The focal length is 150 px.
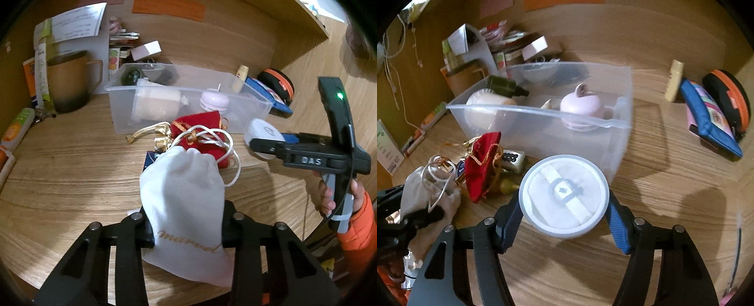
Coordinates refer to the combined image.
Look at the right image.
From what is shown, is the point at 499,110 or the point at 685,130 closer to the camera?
the point at 499,110

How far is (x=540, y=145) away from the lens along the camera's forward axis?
150mm

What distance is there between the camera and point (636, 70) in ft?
0.891

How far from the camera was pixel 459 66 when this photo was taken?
25.7 cm

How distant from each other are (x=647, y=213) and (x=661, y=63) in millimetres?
327

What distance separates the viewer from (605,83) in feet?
0.694

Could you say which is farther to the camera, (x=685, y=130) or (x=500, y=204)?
(x=685, y=130)

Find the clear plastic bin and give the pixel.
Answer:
(542, 113)

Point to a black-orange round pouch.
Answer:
(730, 96)

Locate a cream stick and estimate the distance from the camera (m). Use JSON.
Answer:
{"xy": [674, 79], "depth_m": 0.208}

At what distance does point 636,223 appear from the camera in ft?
0.231

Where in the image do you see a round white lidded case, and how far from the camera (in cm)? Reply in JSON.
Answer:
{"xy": [564, 195], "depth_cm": 9.7}

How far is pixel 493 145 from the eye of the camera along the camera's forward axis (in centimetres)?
12.4

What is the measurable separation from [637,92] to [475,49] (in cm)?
40.4

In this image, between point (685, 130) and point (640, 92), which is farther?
point (640, 92)

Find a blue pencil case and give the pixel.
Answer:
(707, 117)

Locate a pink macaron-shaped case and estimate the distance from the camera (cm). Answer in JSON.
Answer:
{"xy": [581, 106], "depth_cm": 17.1}

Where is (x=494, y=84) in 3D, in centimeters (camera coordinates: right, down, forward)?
(-12.3, -13.0, 21.7)

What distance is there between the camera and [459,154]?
0.198m

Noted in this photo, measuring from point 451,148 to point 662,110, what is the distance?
41.1 cm

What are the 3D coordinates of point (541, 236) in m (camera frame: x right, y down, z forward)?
(-0.020, 0.072, 0.117)

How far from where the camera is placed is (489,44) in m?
0.236

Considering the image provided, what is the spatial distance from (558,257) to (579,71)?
10.09 inches
